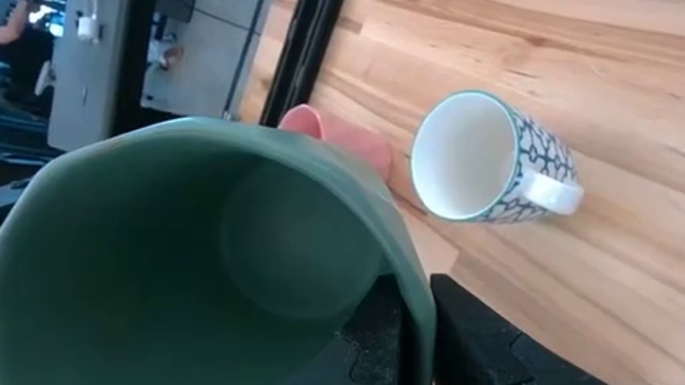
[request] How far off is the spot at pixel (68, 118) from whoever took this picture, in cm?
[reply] about 106.8 cm
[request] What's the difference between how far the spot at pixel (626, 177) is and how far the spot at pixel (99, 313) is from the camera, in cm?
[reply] about 18.8 cm
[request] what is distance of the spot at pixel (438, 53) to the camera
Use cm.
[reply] about 45.5 cm
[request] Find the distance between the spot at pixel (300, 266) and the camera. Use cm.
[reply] about 15.7 cm
